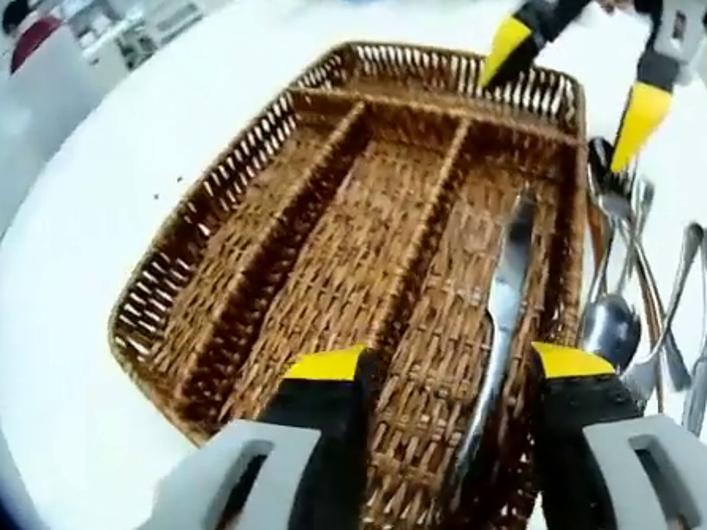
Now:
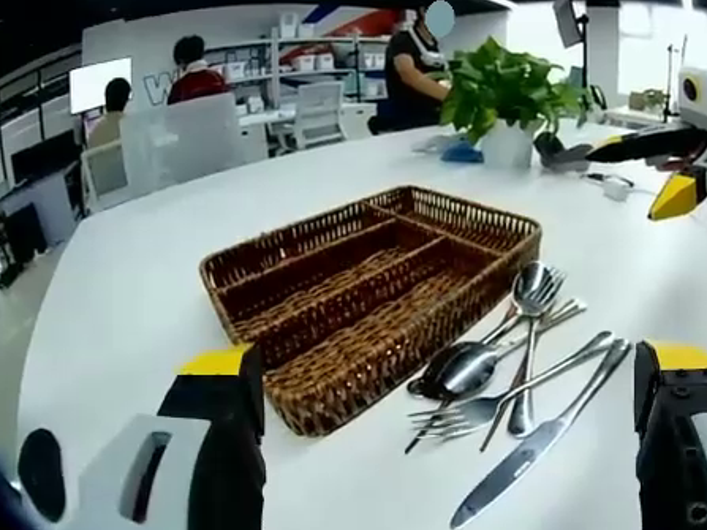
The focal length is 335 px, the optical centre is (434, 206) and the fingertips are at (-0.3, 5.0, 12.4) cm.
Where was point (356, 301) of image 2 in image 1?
[414, 289]
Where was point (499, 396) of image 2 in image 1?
[648, 354]
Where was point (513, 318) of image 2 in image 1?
[606, 231]
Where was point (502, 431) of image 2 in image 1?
[668, 391]
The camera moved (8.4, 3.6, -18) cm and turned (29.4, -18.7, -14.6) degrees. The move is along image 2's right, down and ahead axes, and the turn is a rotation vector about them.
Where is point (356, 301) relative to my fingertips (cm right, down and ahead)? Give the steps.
Same point in image 1: (414, 289)
Lens distortion: small
Corrected for the turn = (414, 289) rotated by (-29.4, 18.7, 14.6) degrees = (483, 532)
Disparity in y = 532 − 301 = 231 px
Pixels from centre = 532 − 206 = 326 px
Depth = (focal length × move down − pixels from centre × move ahead) / disparity = (335 × 3.6 − 326 × (-18)) / 231 = (1206 − (-5868)) / 231 = 7074 / 231 = 30.6 cm
Right of the camera ≈ -7.5 cm
Down from the camera ≈ 9.1 cm
From the fingertips = (right, down, depth) − fingertips = (-7.5, 9.1, 30.6) − (-0.3, 5.0, 12.4) = (-7.2, 4.1, 18.2) cm
Would closing now pinch that exact spot? no
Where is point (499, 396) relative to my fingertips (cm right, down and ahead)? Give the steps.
Same point in image 1: (648, 354)
Lens distortion: too large to triangulate
Depth ≈ 22.9 cm
Right of the camera ≈ 5.0 cm
Down from the camera ≈ 14.8 cm
From the fingertips = (right, down, depth) − fingertips = (5.0, 14.8, 22.9) − (-0.3, 5.0, 12.4) = (5.3, 9.8, 10.5) cm
Would closing now pinch that exact spot? no
